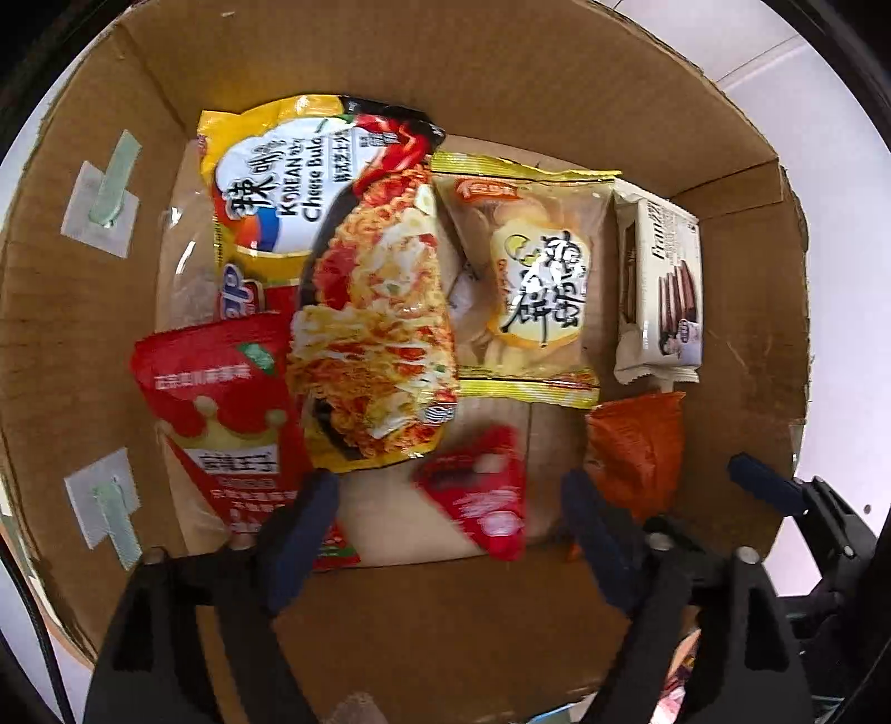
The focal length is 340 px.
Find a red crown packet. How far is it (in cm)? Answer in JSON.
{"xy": [223, 401], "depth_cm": 8.8}
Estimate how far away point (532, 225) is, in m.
0.125
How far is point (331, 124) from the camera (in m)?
0.110
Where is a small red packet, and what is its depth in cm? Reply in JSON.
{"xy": [479, 490], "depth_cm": 15.4}
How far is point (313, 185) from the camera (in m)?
0.103
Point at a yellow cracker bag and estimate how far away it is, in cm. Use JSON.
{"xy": [529, 290], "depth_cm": 12.7}
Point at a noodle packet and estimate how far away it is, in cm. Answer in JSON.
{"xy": [362, 312], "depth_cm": 11.3}
